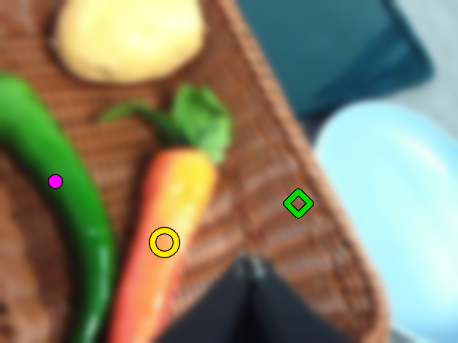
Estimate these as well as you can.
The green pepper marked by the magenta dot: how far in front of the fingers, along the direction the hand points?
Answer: Roughly 5 in.
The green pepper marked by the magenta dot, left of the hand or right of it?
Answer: Confirmed: left.
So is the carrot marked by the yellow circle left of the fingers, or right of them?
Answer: Easy: left.
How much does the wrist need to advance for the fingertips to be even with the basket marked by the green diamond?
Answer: Estimated 7 in.
